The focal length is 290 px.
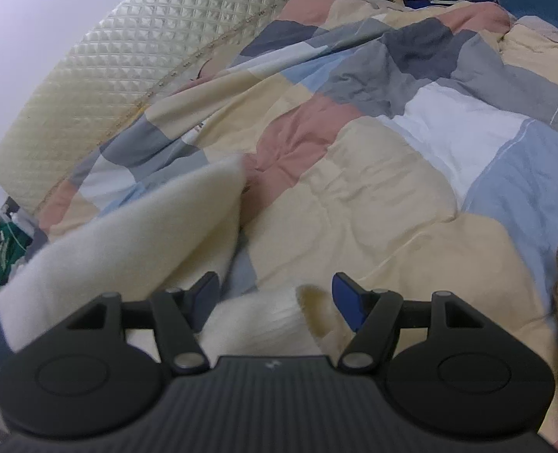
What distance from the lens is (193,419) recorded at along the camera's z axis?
0.040 meters

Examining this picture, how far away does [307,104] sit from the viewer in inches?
17.31

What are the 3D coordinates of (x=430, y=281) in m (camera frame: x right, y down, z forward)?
(0.110, 0.041, 0.186)

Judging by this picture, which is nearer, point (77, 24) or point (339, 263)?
point (339, 263)

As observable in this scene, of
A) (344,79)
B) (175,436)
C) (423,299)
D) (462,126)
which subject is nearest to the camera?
(175,436)

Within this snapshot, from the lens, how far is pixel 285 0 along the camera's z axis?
84.4 centimetres

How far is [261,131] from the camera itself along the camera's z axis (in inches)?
19.30

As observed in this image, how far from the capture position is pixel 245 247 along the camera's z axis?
36.2 cm

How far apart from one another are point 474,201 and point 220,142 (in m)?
0.472

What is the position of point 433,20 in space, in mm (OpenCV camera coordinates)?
(321, -415, 408)

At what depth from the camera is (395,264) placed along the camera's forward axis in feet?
0.749

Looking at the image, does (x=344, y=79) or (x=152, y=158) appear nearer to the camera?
(x=344, y=79)

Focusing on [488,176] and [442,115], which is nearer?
[488,176]

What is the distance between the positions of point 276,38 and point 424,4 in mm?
759

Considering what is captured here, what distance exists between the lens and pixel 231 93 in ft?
1.898

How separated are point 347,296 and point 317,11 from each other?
0.836 metres

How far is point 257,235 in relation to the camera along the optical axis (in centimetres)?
36.2

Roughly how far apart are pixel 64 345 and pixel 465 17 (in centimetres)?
71.7

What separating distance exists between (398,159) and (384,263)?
0.121 meters

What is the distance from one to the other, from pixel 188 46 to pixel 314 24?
0.489 m

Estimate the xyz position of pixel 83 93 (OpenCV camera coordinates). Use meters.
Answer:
(-0.738, -0.492, 0.807)

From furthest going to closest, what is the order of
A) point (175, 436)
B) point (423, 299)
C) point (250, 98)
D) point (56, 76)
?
1. point (56, 76)
2. point (250, 98)
3. point (423, 299)
4. point (175, 436)

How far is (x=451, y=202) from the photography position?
0.231 meters
